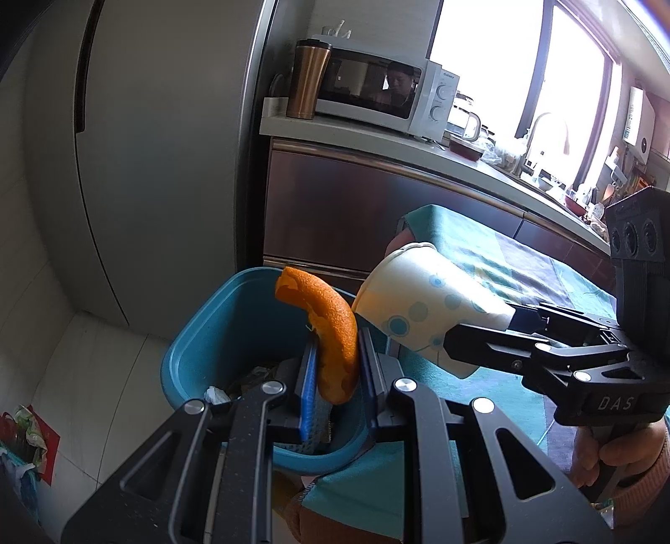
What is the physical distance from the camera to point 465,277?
0.138m

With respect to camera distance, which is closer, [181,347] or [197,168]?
[181,347]

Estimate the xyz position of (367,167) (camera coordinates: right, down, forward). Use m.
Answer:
(0.069, -0.234, 0.545)

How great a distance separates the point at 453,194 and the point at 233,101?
0.537m

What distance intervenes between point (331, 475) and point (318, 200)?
21.87 inches

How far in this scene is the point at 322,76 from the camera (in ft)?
1.546

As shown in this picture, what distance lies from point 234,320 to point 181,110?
1.370ft

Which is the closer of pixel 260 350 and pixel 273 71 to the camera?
pixel 260 350

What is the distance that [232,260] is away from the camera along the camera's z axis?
1.927 ft

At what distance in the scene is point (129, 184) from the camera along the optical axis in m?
0.440

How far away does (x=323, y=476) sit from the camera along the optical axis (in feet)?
0.464

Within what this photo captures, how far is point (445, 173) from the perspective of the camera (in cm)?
54.6

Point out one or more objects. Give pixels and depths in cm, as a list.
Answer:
- orange peel (333, 335): 11.0 cm
- microwave (377, 90): 58.0 cm
- copper tumbler (308, 78): 45.8 cm
- blue bin (197, 356): 22.7 cm
- grey fridge (168, 147): 40.2 cm

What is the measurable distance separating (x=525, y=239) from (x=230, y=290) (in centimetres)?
81.6

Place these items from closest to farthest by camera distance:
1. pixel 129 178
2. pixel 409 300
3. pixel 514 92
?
pixel 409 300 → pixel 129 178 → pixel 514 92

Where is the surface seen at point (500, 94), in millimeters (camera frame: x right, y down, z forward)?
(856, -925, 902)

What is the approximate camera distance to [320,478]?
0.460 ft

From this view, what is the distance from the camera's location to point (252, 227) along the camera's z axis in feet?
2.117
